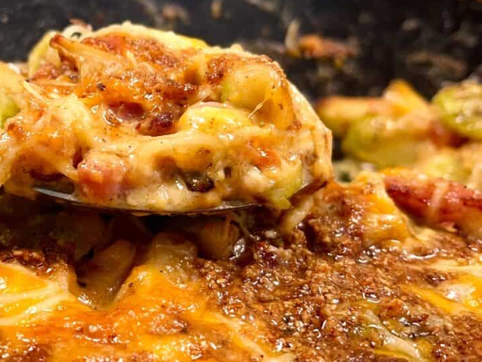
Camera-to-halved brussels sprout @ x=383, y=141 range, in cm? Leave out the unit.
28.4
